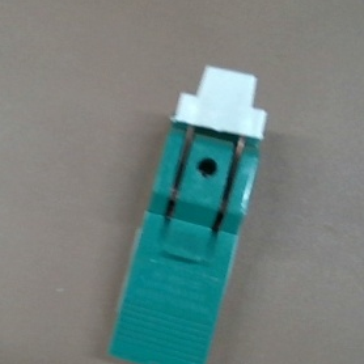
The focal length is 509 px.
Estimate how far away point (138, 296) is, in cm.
22.7
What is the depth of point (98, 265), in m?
0.261
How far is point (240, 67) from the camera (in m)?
0.271
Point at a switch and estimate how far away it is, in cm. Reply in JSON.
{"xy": [193, 257], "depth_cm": 22.7}
